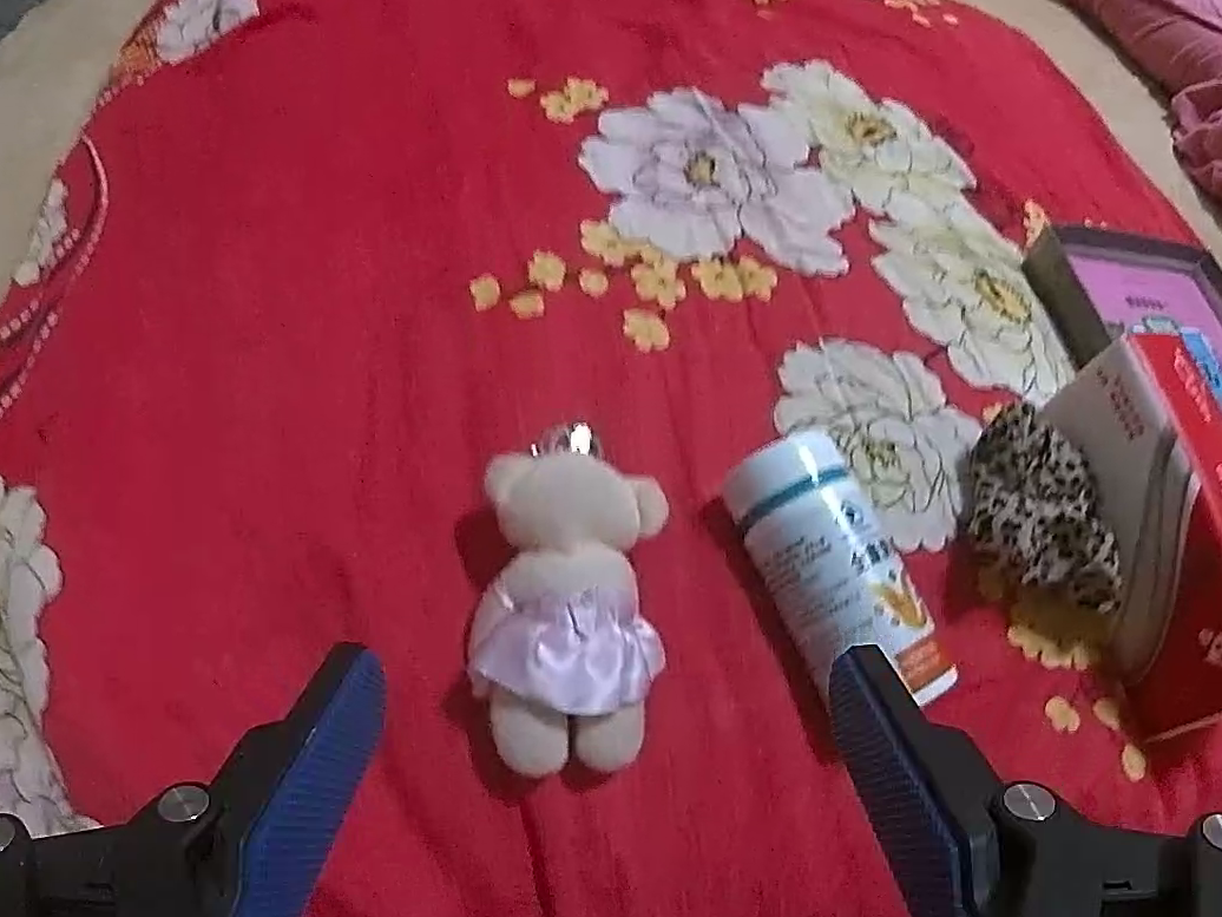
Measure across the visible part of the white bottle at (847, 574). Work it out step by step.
Real size ≈ 4.7 cm
Edges: (778, 610), (894, 551)
Size in the image = √((894 − 778)² + (610 − 551)²) = 130 px
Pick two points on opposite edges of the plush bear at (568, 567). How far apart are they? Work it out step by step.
Real size ≈ 10.5 cm
Edges: (563, 766), (571, 449)
Size in the image = √((571 − 563)² + (766 − 449)²) = 317 px
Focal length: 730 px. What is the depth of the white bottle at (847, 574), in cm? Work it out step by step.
Depth = focal length × real size / size in the image = 730 × 4.7 / 130 = 26.4 cm
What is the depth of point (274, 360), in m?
0.286
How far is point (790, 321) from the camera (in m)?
0.346
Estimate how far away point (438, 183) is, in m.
0.355
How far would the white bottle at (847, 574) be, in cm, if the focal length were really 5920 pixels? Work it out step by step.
Depth = focal length × real size / size in the image = 5920 × 4.7 / 130 = 214.0 cm
